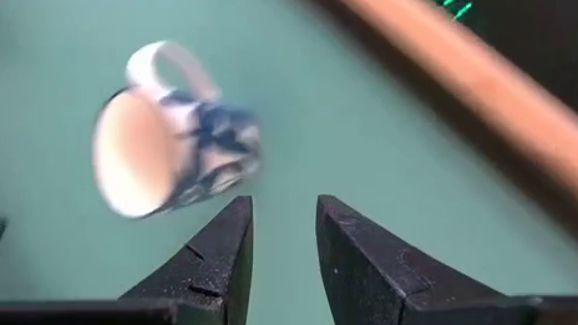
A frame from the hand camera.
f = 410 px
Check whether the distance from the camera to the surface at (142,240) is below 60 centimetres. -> Yes
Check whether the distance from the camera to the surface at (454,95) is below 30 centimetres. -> Yes
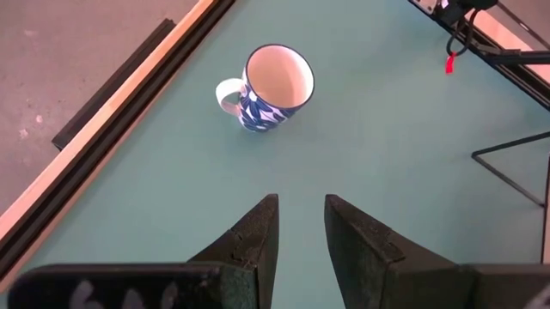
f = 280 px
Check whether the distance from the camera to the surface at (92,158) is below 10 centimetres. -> No
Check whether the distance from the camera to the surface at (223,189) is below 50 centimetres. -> Yes
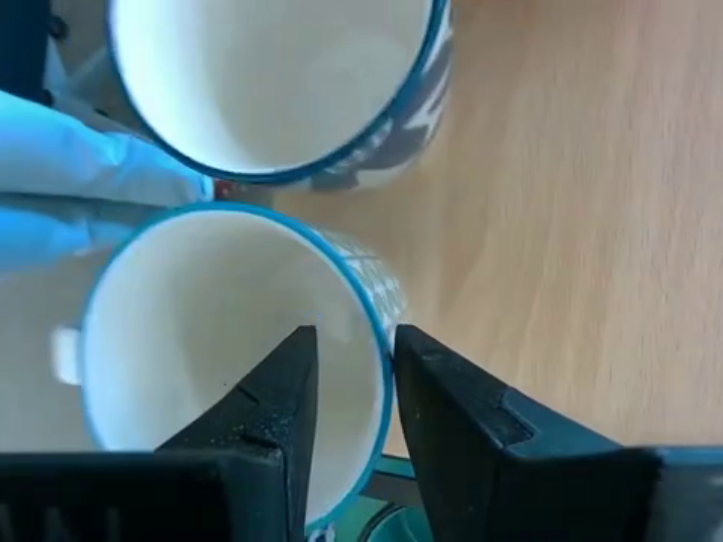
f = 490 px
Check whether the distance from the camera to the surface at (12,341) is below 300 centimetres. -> Yes
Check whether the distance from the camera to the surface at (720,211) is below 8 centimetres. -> No
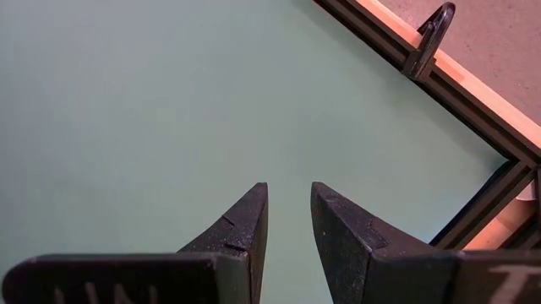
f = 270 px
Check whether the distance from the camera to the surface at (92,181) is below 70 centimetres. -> Yes
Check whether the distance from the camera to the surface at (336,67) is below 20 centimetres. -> No
